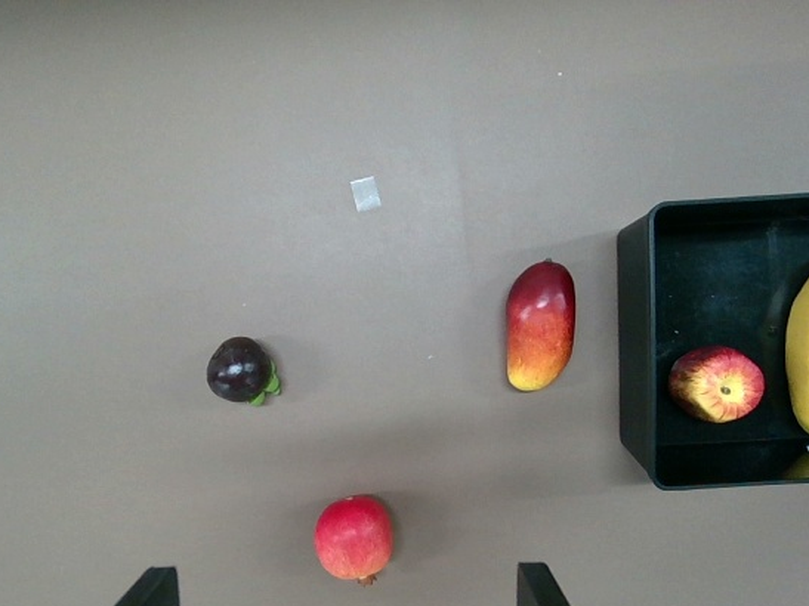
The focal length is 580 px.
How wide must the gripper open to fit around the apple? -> Around 0.071 metres.
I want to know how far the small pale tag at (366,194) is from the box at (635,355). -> Around 0.292 metres.
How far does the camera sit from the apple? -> Around 0.506 metres.
